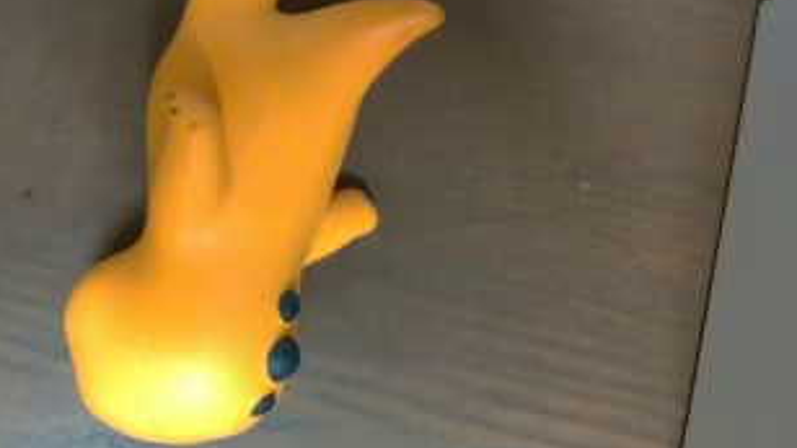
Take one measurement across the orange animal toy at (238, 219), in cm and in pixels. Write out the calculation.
True size: about 12.9 cm
Edge pixels: (156, 442), (316, 12)
Size in pixels = sqrt((316 - 156)^2 + (442 - 12)^2) = 459 px
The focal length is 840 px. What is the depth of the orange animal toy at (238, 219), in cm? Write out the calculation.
Depth = focal length * true size / size in pixels = 840 * 12.9 / 459 = 23.6 cm
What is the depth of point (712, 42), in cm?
30.9
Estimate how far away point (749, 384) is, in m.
0.271
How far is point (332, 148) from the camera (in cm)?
23.8
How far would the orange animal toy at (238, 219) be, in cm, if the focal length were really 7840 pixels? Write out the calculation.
Depth = focal length * true size / size in pixels = 7840 * 12.9 / 459 = 220.3 cm
